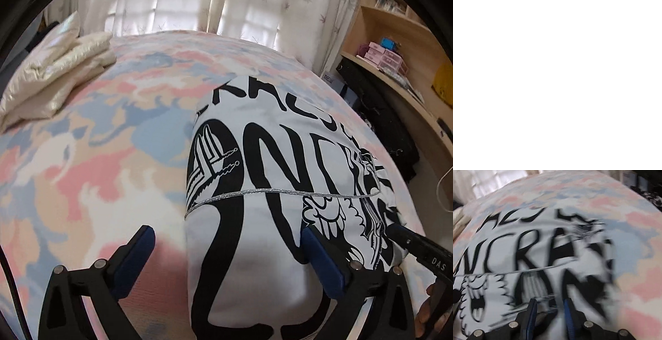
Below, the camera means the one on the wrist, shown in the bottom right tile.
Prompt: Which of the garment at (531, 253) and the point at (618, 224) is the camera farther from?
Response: The point at (618, 224)

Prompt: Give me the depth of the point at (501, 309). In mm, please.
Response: 123 mm

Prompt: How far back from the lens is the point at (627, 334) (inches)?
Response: 2.2 in

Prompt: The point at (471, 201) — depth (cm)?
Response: 109.6 cm

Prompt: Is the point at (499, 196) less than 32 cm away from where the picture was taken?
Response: No

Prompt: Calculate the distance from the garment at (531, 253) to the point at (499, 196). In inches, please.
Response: 29.6 in

